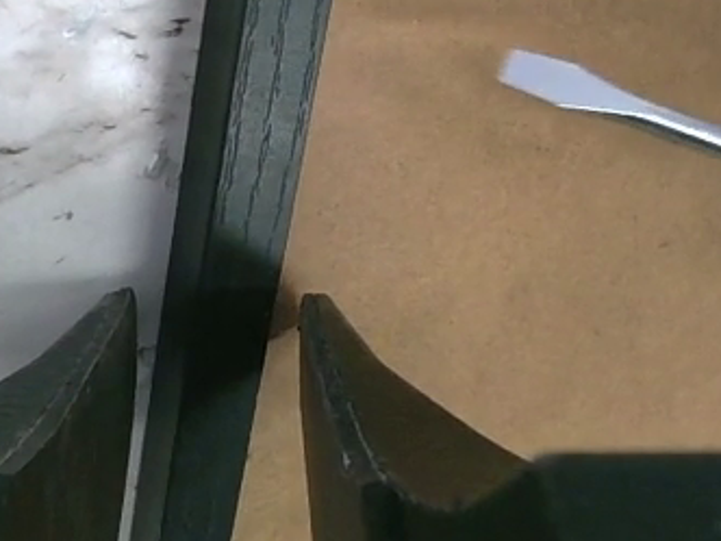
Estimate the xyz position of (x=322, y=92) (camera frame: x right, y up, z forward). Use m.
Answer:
(-0.006, 0.030, 0.140)

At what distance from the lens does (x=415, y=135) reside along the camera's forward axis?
0.15 meters

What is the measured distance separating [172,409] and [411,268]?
0.05 meters

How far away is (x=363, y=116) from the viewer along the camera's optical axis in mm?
146

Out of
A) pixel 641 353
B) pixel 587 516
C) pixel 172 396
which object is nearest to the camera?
pixel 587 516

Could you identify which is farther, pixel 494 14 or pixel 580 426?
pixel 580 426

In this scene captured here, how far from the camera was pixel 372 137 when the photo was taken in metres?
0.15

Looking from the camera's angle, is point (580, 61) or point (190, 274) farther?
point (580, 61)

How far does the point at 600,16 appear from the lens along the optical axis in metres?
0.16

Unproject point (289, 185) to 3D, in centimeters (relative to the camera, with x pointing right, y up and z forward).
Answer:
(-1.2, 1.4, 14.0)

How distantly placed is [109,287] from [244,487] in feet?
0.17

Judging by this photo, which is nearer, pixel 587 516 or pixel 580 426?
pixel 587 516

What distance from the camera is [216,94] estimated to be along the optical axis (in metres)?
0.13

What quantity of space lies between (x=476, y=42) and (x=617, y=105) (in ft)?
0.11

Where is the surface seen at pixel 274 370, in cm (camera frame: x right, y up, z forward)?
(-1.7, -1.9, 16.3)

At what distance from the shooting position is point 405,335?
17.2 centimetres

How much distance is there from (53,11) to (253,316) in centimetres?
6.0

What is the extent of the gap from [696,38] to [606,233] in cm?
4.3

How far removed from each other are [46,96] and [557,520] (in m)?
0.11

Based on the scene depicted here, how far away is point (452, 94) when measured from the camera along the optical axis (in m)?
0.15

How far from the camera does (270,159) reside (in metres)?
0.14

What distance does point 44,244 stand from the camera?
13.7cm

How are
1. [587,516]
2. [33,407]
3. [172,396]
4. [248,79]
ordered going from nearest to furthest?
1. [587,516]
2. [33,407]
3. [248,79]
4. [172,396]
